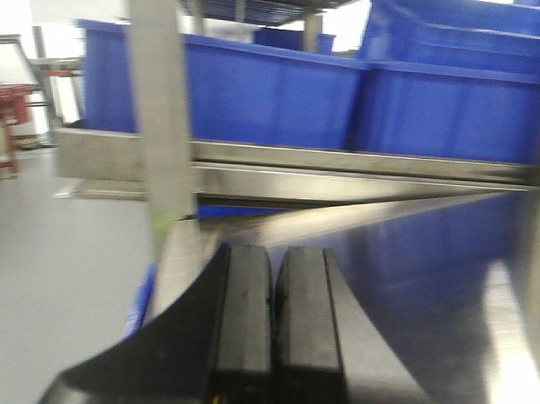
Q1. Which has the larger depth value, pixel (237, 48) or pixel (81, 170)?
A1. Pixel (237, 48).

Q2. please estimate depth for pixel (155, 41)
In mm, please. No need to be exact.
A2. About 513 mm.

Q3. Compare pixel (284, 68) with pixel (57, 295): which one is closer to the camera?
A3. Pixel (284, 68).

